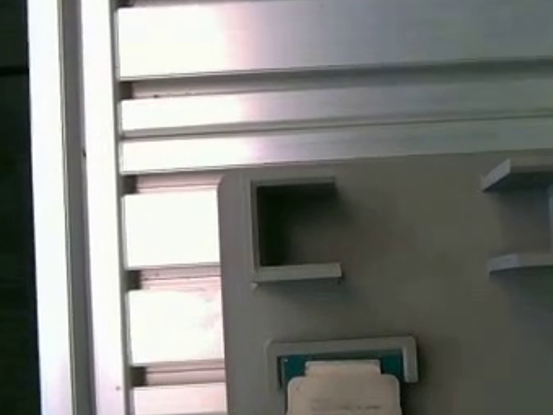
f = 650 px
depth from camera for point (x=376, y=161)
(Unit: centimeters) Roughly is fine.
About 27 cm.
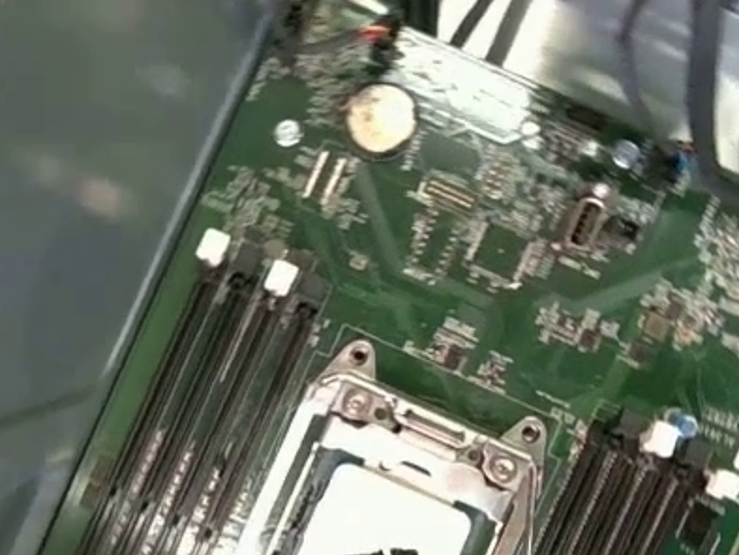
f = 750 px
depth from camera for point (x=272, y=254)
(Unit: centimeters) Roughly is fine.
About 22 cm.
